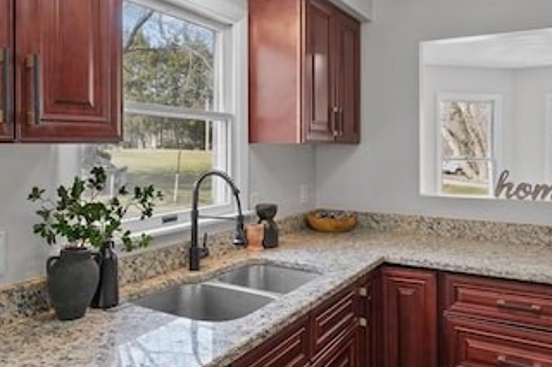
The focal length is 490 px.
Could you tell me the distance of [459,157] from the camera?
13.4 feet

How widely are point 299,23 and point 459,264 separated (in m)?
1.36

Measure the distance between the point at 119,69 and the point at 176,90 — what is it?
0.83 metres

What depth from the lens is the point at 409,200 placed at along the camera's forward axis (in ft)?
9.65

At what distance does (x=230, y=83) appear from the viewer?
2.47 metres

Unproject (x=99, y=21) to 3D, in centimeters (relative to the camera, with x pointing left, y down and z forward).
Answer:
(48, -44, 129)

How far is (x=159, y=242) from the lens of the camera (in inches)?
77.4

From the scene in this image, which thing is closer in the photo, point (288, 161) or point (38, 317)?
point (38, 317)

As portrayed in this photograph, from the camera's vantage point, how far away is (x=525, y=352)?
2121 millimetres

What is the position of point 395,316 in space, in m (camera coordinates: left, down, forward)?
(-0.57, 0.62, 2.35)

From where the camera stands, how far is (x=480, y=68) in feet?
15.0

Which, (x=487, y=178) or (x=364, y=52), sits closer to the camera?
(x=364, y=52)

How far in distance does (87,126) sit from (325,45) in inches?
65.2

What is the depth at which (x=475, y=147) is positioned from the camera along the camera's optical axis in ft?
15.0

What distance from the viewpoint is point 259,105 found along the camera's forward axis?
2497 mm

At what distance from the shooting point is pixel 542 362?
82.5 inches

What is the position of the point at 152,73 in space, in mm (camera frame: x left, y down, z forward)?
(527, -476, 2044)

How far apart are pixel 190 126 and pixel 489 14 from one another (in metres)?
1.78

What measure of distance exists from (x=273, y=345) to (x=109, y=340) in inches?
18.5

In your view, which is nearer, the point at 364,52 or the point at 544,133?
the point at 364,52

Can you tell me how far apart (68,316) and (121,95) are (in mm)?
660

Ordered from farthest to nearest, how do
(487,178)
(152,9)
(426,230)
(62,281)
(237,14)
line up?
(487,178)
(426,230)
(237,14)
(152,9)
(62,281)

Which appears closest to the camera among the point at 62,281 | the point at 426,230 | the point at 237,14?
the point at 62,281
